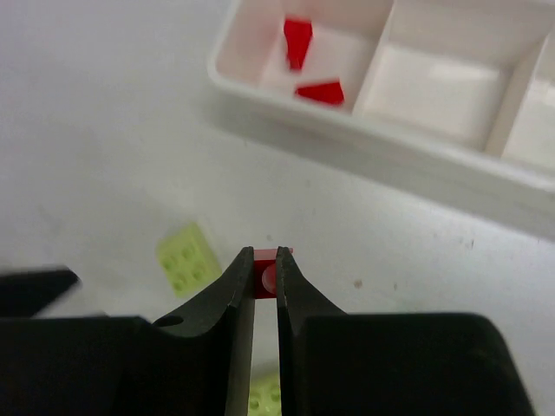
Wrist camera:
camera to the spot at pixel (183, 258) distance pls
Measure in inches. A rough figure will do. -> Approximately 10 inches.
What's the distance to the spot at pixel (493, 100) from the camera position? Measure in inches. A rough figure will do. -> Approximately 9 inches.
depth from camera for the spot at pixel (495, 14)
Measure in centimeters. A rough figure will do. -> Approximately 19 centimeters.
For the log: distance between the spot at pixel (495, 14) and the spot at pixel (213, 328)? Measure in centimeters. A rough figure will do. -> Approximately 23 centimeters.
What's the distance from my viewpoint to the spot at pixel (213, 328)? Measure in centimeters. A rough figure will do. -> Approximately 6 centimeters.
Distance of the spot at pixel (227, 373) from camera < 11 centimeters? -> Yes.
